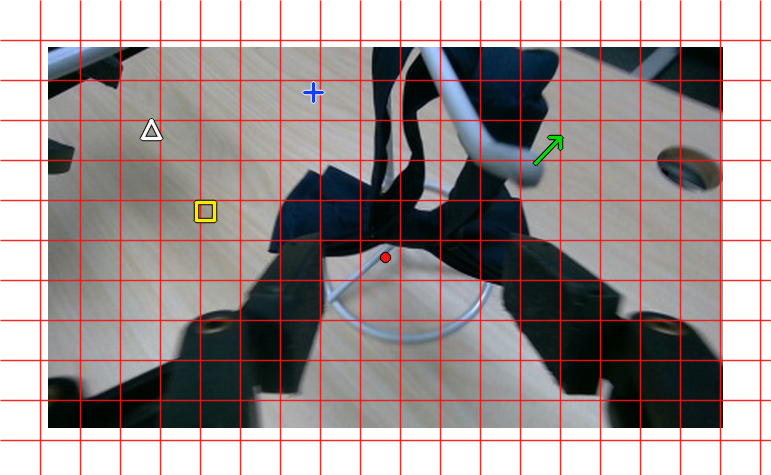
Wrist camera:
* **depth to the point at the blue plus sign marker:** 369 millimetres
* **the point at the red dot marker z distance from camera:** 271 millimetres
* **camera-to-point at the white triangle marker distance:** 356 millimetres
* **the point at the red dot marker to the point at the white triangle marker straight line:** 286 millimetres
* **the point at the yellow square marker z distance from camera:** 303 millimetres
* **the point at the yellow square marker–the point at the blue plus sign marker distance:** 167 millimetres
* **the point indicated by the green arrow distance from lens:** 321 millimetres
